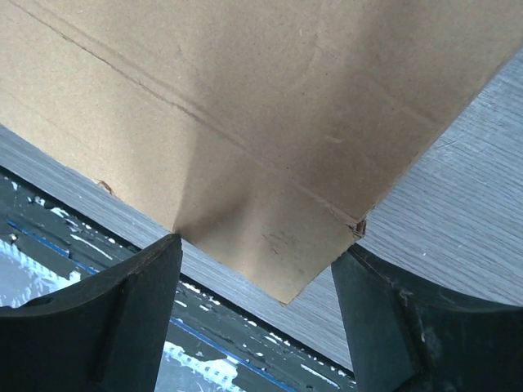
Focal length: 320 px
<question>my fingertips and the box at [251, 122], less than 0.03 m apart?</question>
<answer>No</answer>
